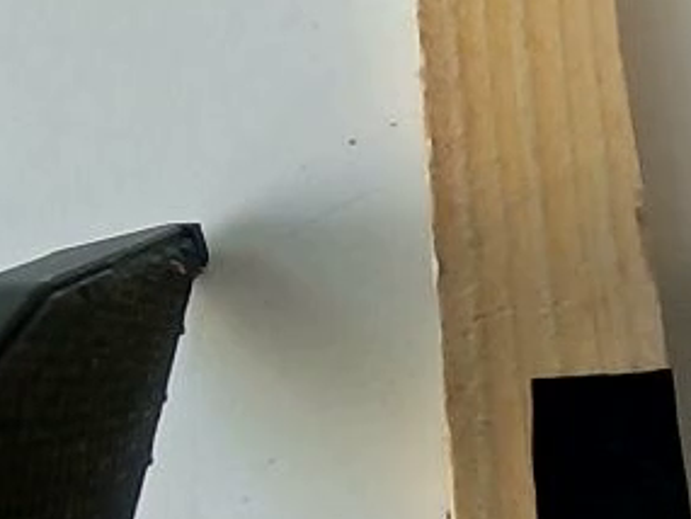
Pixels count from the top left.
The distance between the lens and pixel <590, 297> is 9 cm.
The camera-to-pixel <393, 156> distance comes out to 11 cm.
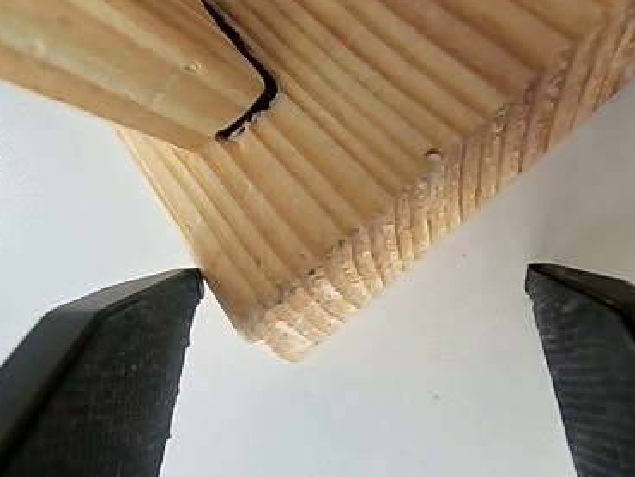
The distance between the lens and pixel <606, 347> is 7 cm.
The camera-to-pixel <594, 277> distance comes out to 8 cm.
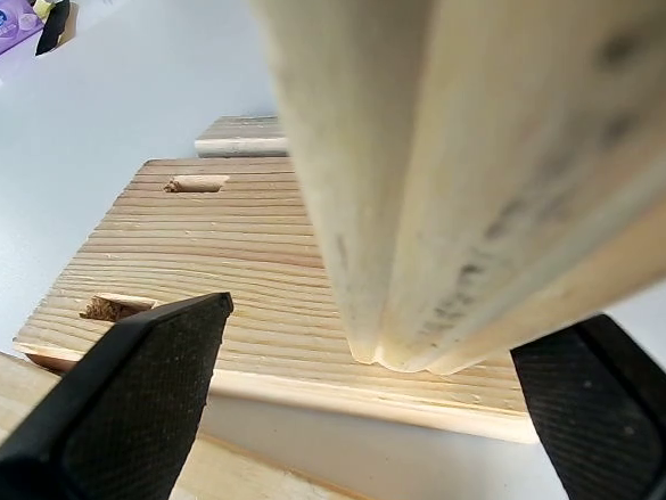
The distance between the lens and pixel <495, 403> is 11 cm.
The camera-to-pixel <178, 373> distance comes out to 7 cm.
